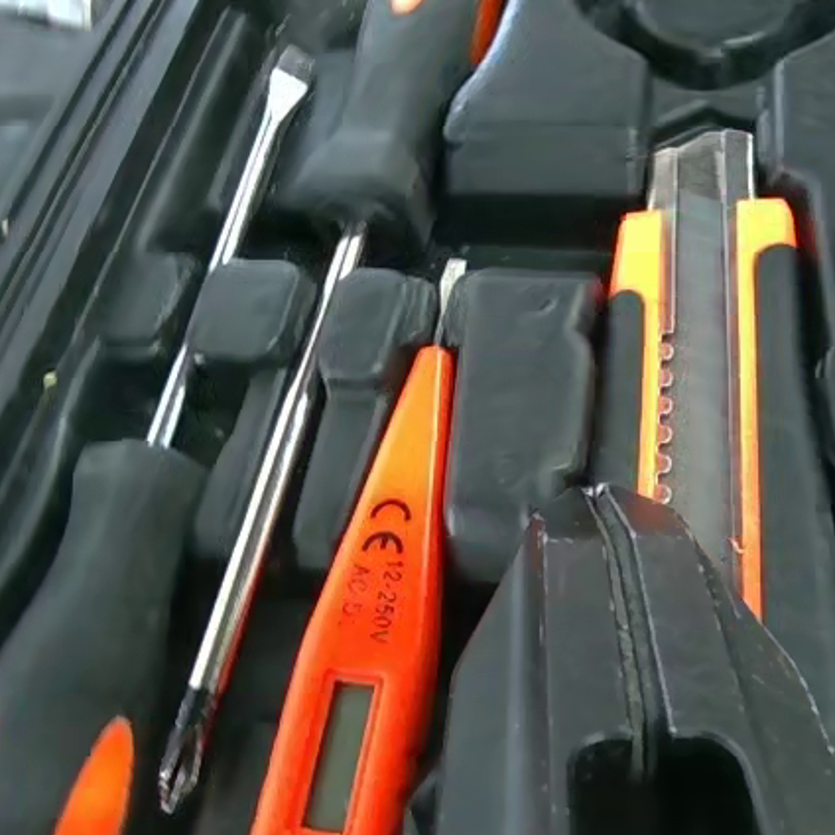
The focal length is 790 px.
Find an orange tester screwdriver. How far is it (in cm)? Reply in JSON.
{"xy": [337, 788], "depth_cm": 9.6}
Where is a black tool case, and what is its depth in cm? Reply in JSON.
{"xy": [40, 345], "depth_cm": 12.3}
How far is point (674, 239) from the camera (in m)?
0.128
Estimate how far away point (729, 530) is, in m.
0.105
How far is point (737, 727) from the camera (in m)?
0.059
